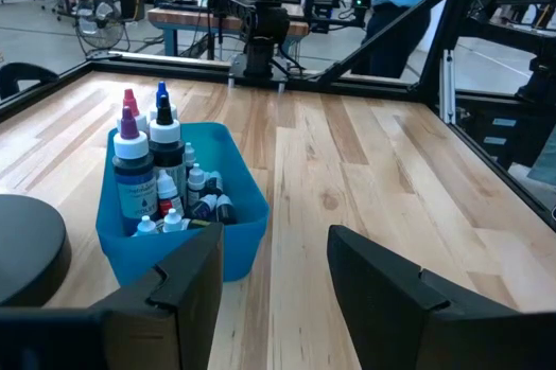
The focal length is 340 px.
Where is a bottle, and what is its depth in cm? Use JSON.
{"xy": [134, 159], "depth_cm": 27.4}
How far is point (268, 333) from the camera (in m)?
0.25
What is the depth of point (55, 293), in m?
0.27
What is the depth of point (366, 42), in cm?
70.6
